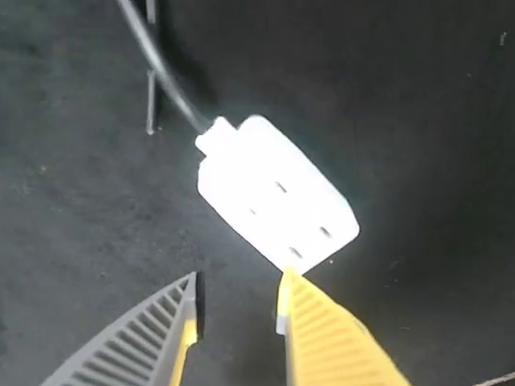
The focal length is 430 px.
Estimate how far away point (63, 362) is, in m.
0.194
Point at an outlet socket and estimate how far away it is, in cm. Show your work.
Location: (274, 197)
Edges: (209, 128), (328, 256)
Span in the image = sqrt((328 - 209)**2 + (256 - 128)**2) = 175 px
True span ~ 5.9 cm
Distance from the camera = focal length * true span / span in the image = 430 * 5.9 / 175 = 14.5 cm
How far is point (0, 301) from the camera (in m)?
0.176
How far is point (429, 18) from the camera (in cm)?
12.4
